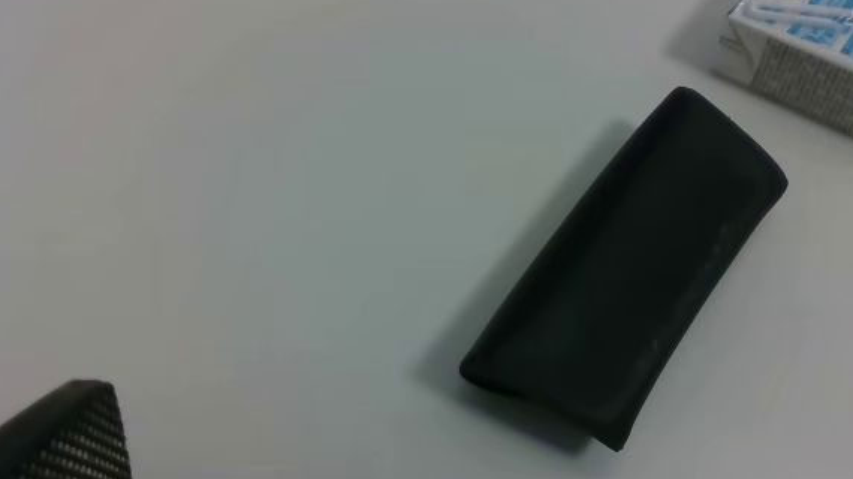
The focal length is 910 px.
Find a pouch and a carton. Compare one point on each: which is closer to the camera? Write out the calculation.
Pouch: pixel (626, 267), depth ≈ 38.5 cm
Carton: pixel (835, 50), depth ≈ 45.3 cm
Compare the depths: 38.5 < 45.3
Closer to the camera: pouch
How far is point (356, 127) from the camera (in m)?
0.467
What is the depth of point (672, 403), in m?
0.386
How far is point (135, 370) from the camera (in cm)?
38.8
